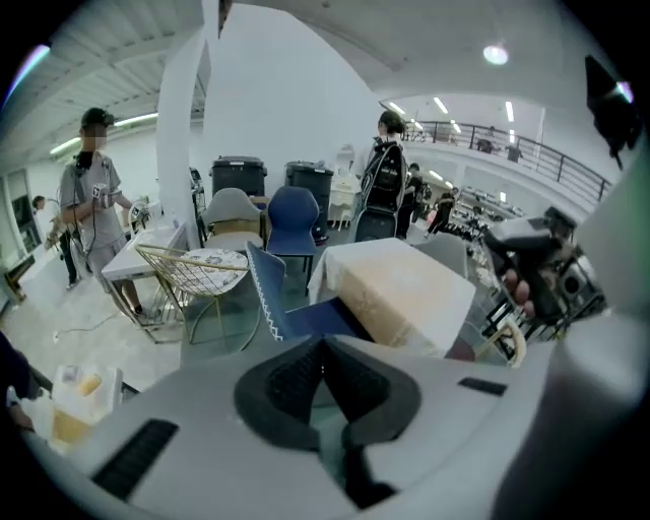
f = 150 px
Q1. Given the spot at [333, 190] and the spot at [301, 220], return the one closer to the camera. Tell me briefly.
A1. the spot at [301, 220]

Q2. How much distance separates the camera from the spot at [333, 233] in m? Answer in a sentence.
A2. Its depth is about 2.63 metres.

Q3. Need depth of the spot at [254, 172] from the camera. I need it in m. Answer in a sentence.
A3. The spot at [254, 172] sits about 1.35 metres away.

Q4. Estimate the distance between the camera and the spot at [328, 184]. I need it in m. Answer in a sentence.
A4. Its depth is about 1.83 metres.

Q5. Determine whether the spot at [339, 160] is positioned at a distance of less than 1 metre from the camera.
A5. no

Q6. How far is the spot at [319, 291] from me, looking through this camera in m? Tell me briefly.
A6. 0.83 metres or so.

